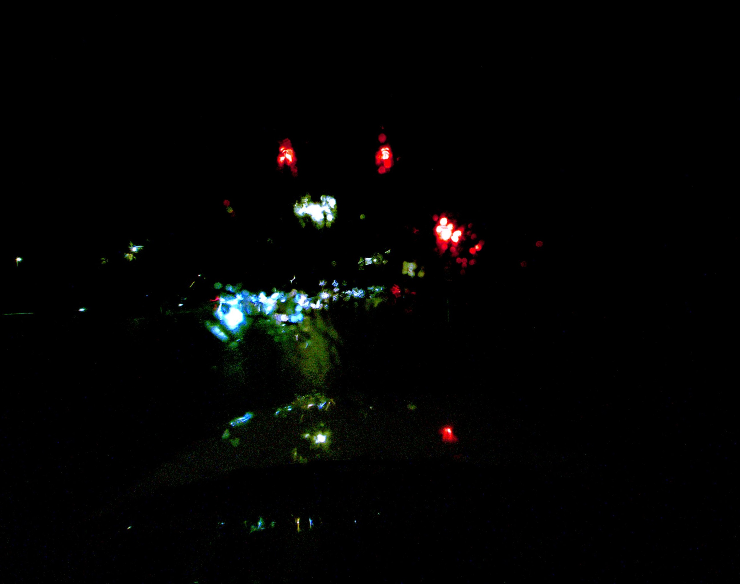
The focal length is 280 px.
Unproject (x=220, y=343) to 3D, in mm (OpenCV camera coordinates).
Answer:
(-4621, 1572, 8277)

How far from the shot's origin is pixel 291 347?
7581 millimetres

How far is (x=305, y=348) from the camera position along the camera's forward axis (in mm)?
7567

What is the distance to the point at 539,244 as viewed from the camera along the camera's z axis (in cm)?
517

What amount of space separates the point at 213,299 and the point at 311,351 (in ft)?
113

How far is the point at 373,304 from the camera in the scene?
70721 mm

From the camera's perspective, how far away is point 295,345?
7785 millimetres

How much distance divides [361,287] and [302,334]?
61.0 metres

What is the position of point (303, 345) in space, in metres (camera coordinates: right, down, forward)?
(-2.06, 1.57, 8.03)

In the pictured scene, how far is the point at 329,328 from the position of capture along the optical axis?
37.3ft

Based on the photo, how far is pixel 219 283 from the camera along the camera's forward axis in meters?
31.9

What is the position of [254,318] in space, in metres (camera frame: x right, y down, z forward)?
(-8.23, 1.88, 18.92)

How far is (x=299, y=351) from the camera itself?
7155mm

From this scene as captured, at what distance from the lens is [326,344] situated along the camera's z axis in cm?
788
